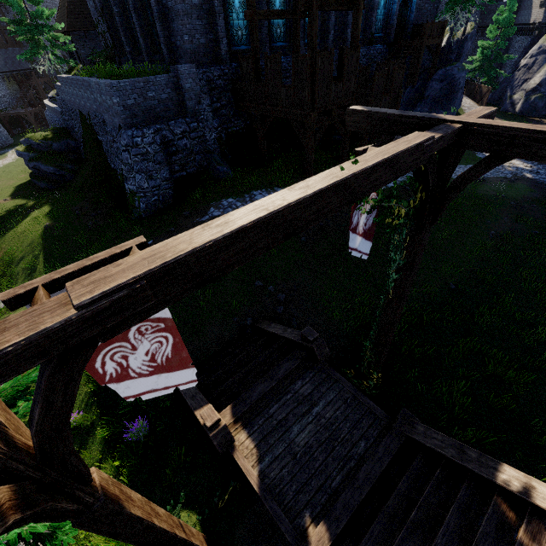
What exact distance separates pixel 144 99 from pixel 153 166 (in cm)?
318

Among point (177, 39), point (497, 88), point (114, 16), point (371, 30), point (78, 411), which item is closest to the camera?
point (78, 411)

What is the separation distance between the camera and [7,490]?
1511mm

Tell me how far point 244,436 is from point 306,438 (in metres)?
1.33

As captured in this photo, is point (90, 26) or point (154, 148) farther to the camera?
point (90, 26)

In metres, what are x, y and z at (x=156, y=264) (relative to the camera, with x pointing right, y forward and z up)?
(-0.72, 1.68, 0.06)

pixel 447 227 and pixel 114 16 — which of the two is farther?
pixel 114 16

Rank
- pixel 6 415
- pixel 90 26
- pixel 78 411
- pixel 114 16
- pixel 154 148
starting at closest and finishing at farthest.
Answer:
pixel 6 415, pixel 78 411, pixel 154 148, pixel 114 16, pixel 90 26

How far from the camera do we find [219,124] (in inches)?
627

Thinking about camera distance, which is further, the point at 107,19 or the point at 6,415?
the point at 107,19

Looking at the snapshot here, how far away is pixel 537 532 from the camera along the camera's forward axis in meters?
3.76

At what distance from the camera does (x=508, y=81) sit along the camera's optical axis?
114ft

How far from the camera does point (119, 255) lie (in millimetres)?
2059

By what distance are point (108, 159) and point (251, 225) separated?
20.2m

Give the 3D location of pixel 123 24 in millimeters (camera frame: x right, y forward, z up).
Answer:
(-9829, 17922, 16326)

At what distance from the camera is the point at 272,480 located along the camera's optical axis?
5250 mm

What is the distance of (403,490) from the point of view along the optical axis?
4812mm

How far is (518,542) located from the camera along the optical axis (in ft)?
12.1

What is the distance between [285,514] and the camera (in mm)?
4855

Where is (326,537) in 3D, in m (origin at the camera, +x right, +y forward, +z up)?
(0.88, 4.50, -4.35)

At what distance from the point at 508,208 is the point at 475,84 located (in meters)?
29.3

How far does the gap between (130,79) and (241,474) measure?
16.2m

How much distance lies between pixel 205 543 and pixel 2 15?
7122 cm
